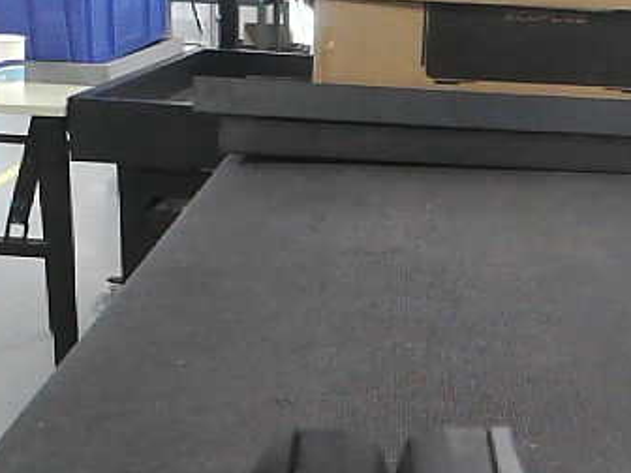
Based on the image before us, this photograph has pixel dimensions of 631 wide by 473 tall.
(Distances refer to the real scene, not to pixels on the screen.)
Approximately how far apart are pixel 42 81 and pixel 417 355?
3.831 ft

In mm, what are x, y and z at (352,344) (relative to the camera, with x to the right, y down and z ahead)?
(21, 63, 541)

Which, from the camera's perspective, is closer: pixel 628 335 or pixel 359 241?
pixel 628 335

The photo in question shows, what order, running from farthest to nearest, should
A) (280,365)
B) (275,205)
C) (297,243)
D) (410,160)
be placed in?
1. (410,160)
2. (275,205)
3. (297,243)
4. (280,365)

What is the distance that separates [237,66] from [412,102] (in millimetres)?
997

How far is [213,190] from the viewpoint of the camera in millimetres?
866

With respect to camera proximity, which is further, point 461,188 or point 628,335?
point 461,188

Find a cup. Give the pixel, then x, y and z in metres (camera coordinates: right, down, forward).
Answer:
(4, 59), at (-0.473, -0.272, 1.449)

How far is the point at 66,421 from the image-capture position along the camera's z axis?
0.473 meters

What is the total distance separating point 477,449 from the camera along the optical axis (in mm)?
103

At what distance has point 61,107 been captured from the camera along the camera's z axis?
1376mm

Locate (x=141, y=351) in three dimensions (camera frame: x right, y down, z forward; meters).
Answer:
(-0.100, 0.066, 0.541)

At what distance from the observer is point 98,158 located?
136.8 centimetres

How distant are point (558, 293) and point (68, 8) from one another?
1128mm

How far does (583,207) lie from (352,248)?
9.55 inches

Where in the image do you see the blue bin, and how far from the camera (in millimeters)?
(42, 0), 1516 millimeters

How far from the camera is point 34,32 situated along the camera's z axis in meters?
1.532

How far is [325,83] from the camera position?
0.920m

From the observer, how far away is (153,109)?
4.410 feet
